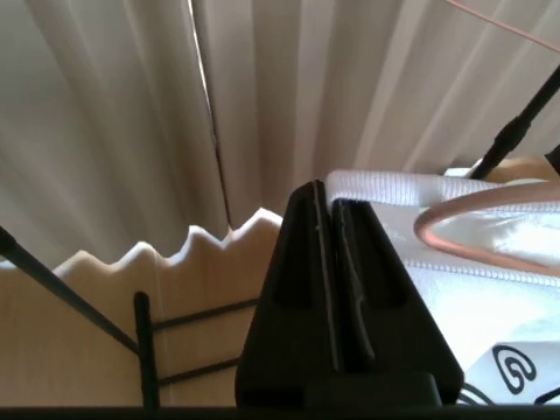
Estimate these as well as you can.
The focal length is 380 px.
the surface at (387, 106) z distance from camera: 95cm
the surface at (148, 67) depth from viewpoint: 70cm
shallower of the surface at (208, 134) and the surface at (119, 95): the surface at (119, 95)
direct distance the surface at (148, 67)–the surface at (515, 98): 99cm
the surface at (515, 98) depth (from camera): 106cm
the surface at (15, 302) z-depth: 120cm
sensor-to-surface at (50, 69) distance: 66cm
